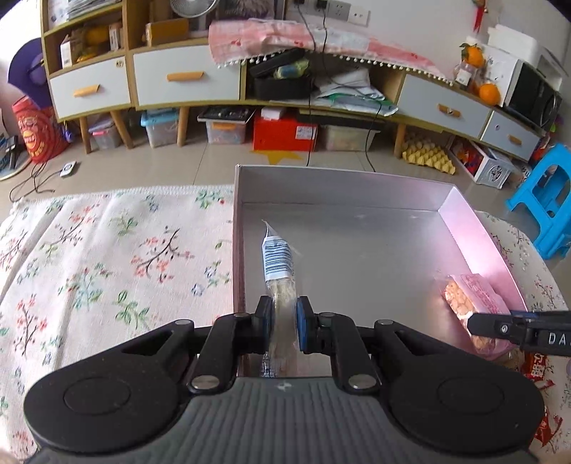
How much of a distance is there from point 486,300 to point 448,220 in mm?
132

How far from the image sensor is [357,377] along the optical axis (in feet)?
0.200

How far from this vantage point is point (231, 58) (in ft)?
2.264

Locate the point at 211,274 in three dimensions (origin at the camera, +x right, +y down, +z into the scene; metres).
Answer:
(-0.059, 0.026, 0.214)

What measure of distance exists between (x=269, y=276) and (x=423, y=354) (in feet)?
0.320

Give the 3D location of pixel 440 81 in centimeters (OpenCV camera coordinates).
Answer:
(58.6, -60.3, 72.5)

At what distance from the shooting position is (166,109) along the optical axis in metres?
0.860

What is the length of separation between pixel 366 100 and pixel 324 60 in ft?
0.698

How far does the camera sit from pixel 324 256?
0.786ft

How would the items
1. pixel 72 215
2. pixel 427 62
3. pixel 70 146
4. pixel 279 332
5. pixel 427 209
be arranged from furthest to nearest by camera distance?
pixel 70 146
pixel 427 62
pixel 427 209
pixel 72 215
pixel 279 332

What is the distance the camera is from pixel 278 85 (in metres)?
0.770

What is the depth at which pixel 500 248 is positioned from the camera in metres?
0.283

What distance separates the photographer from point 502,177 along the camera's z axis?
3.303 feet

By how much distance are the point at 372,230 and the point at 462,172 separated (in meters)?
1.177

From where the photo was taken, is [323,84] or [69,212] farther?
[323,84]

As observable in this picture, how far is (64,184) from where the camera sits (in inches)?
29.69

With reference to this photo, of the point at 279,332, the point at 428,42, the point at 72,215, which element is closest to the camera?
the point at 279,332

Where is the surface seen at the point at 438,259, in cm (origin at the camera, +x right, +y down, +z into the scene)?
(16.8, 1.8, 25.3)

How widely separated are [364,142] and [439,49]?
2.148ft

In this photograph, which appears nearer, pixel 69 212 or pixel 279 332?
pixel 279 332

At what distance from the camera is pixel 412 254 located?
25.4 cm

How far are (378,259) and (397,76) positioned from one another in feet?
2.873
